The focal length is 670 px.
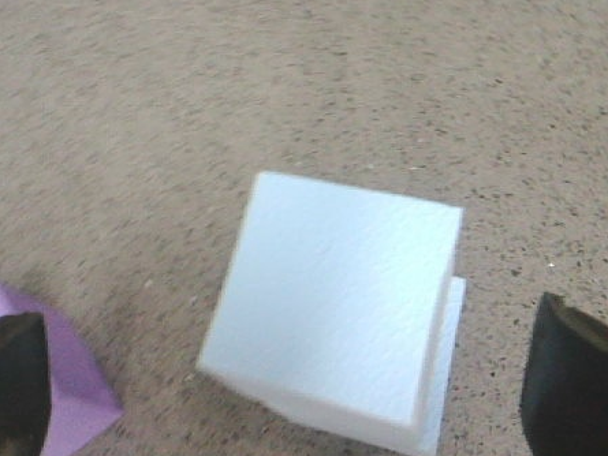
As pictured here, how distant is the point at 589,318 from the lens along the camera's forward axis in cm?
9.2

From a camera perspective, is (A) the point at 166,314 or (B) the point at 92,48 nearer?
(A) the point at 166,314

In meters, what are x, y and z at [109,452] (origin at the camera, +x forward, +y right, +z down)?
(0.296, -0.085, 0.098)

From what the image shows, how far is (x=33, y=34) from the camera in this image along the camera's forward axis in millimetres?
394

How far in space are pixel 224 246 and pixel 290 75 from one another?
100 millimetres

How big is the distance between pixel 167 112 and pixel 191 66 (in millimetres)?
31

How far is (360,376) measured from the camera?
0.555 ft

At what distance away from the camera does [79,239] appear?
1.105 ft

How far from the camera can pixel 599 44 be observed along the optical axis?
1.081 ft

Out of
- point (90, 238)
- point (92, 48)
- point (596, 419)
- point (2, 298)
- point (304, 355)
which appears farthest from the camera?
point (92, 48)

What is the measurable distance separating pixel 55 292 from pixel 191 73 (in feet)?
0.449

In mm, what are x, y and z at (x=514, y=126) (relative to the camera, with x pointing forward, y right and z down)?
(321, 100, -48)

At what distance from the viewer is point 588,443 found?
86mm

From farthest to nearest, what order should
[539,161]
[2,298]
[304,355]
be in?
1. [539,161]
2. [2,298]
3. [304,355]

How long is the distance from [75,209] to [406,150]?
0.562 ft

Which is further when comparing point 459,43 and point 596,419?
point 459,43

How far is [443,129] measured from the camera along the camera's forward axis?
0.327 metres

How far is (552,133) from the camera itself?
1.038ft

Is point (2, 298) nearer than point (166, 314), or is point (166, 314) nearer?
point (2, 298)

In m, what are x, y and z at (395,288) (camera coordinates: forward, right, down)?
(0.176, 0.024, 0.016)

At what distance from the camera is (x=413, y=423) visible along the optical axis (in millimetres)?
165

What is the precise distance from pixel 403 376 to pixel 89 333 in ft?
0.644

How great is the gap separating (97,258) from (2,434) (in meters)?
0.256
